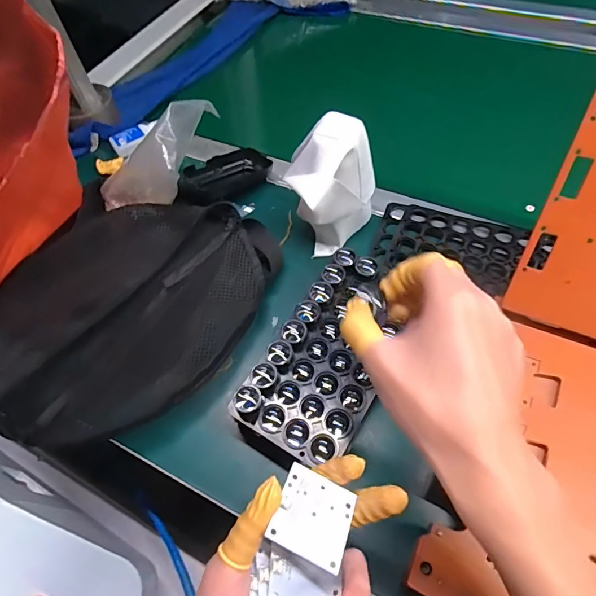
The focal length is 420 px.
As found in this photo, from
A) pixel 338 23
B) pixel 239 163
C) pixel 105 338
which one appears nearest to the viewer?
pixel 105 338

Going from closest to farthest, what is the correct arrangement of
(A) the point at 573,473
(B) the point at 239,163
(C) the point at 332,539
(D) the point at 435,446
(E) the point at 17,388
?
(D) the point at 435,446, (C) the point at 332,539, (A) the point at 573,473, (E) the point at 17,388, (B) the point at 239,163

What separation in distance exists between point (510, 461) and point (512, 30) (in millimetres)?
775

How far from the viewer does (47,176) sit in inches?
15.78

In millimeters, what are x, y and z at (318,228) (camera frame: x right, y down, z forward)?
(24, -79, 482)

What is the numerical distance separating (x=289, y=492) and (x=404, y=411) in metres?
0.086

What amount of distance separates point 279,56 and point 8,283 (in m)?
0.720

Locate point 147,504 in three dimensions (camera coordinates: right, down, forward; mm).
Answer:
(-169, 233, 472)

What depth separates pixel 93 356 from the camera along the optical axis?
0.412 metres

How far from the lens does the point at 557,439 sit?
321 mm

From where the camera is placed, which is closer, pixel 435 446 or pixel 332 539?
pixel 435 446

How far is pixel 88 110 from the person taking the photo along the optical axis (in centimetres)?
57.9

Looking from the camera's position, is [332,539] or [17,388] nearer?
[332,539]

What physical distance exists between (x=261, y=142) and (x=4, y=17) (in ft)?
2.656

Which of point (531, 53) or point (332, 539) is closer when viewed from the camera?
point (332, 539)

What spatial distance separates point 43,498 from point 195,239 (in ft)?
1.105

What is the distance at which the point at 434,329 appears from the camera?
0.227 meters

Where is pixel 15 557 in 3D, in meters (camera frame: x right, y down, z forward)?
(-0.251, 0.231, 0.372)

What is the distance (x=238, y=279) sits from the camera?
1.414ft

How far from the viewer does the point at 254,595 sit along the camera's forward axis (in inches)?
9.37

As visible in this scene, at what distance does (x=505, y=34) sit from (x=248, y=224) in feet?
1.962

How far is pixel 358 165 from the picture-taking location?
1.351 ft

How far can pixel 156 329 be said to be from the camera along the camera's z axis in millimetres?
404
